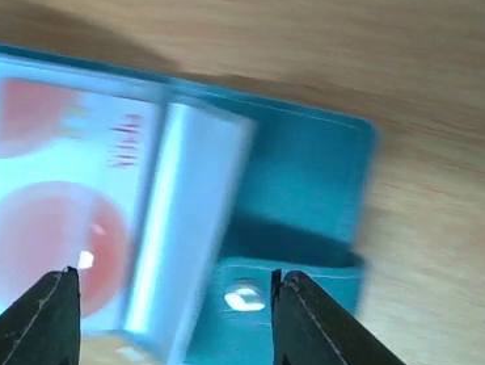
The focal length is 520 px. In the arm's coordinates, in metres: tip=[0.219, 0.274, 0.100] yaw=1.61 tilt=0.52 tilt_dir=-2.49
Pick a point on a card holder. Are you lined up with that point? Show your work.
Card holder: at (290, 214)
Going straight down, the gripper lands at: (254, 209)
Offset right in the picture ≈ 0.012 m
Offset up in the picture ≈ -0.001 m
Picture right, in the arm's axes = (cos(yaw), sin(yaw)) = (cos(1.61), sin(1.61)) = (-0.039, 0.999)
Picture up, in the arm's axes = (-sin(yaw), cos(yaw)) = (-0.999, -0.039)
Move = offset right · picture right + offset up · picture up = 0.012 · (-0.039, 0.999) + (-0.001) · (-0.999, -0.039) = (0.001, 0.012) m
New position = tip + move = (0.219, 0.274) + (0.001, 0.012) = (0.220, 0.286) m
Distance to move = √(0.001² + 0.012²) = 0.012 m
Lined up (within 0.02 m)? 0.012 < 0.02, so yes
